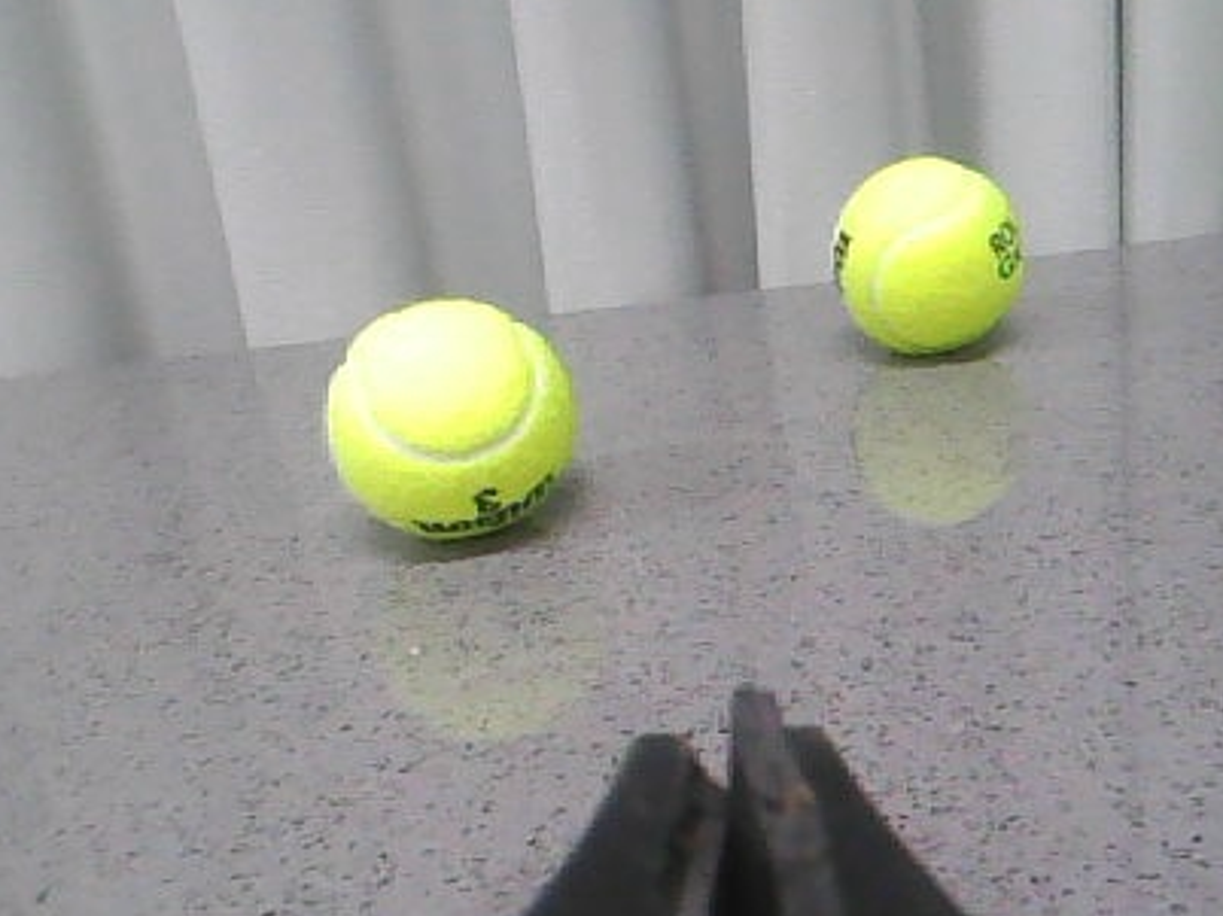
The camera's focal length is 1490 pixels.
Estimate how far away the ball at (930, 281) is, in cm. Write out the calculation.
Physical size ≈ 6.9 cm
Endpoints: (913, 160), (940, 350)
Apparent size = sqrt((940 - 913)^2 + (350 - 160)^2) = 192 px
Distance from the camera = focal length * physical size / apparent size = 1490 * 6.9 / 192 = 53.5 cm
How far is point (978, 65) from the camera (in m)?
0.65
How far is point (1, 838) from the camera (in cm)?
32.1
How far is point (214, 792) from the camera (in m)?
0.33
